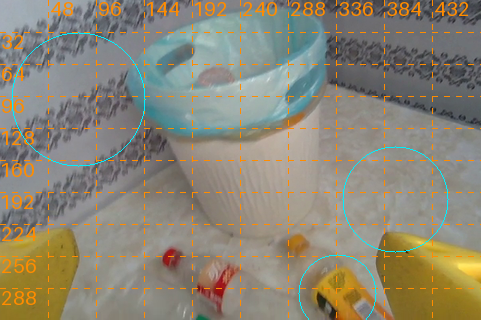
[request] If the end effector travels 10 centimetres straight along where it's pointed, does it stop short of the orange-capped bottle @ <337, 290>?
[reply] yes
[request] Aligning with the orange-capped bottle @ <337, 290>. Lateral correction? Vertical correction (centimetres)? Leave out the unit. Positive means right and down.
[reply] [+13.1, +25.7]
